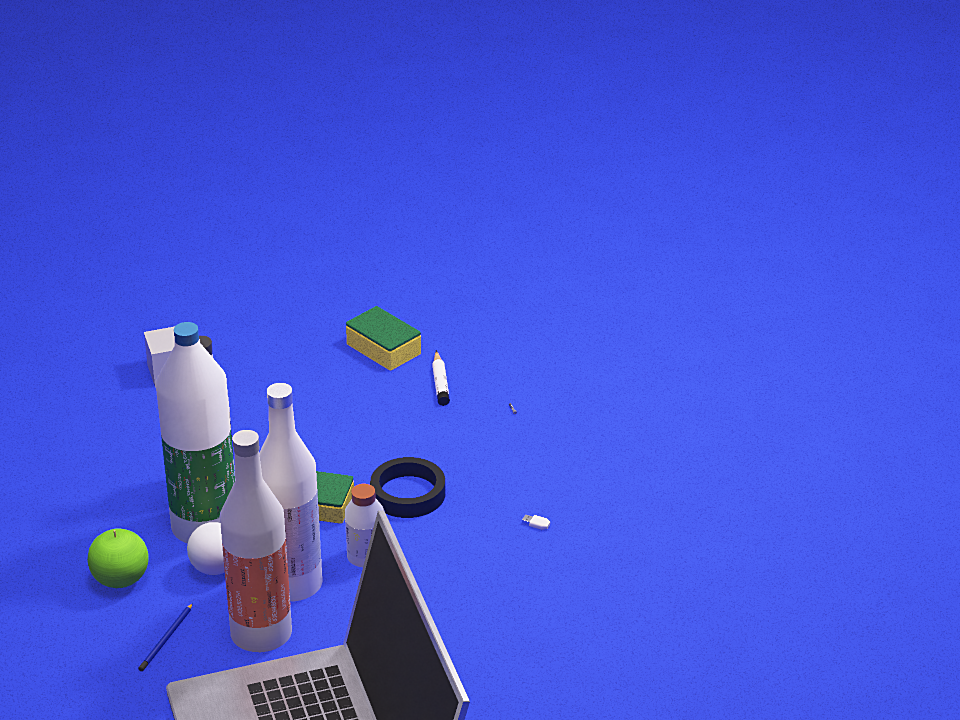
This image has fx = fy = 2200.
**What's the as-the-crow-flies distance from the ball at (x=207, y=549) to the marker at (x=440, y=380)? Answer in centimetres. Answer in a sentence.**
A string stretched from the ball at (x=207, y=549) to the marker at (x=440, y=380) would measure 50 centimeters.

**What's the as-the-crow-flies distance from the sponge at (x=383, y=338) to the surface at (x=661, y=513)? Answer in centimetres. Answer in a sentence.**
A string stretched from the sponge at (x=383, y=338) to the surface at (x=661, y=513) would measure 51 centimeters.

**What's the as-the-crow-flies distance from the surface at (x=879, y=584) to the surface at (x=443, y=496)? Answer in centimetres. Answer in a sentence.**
A string stretched from the surface at (x=879, y=584) to the surface at (x=443, y=496) would measure 58 centimeters.

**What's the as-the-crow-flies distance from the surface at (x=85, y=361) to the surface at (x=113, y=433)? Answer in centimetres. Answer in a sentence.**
A string stretched from the surface at (x=85, y=361) to the surface at (x=113, y=433) would measure 18 centimeters.

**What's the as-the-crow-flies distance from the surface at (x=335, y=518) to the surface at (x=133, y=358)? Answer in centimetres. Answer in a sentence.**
A string stretched from the surface at (x=335, y=518) to the surface at (x=133, y=358) would measure 49 centimeters.

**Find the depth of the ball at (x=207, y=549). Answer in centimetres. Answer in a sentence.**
The ball at (x=207, y=549) is at a depth of 276 centimeters.

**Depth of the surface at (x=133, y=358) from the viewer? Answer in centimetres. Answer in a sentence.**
Seen from the camera, the surface at (x=133, y=358) lies at a depth of 319 centimeters.

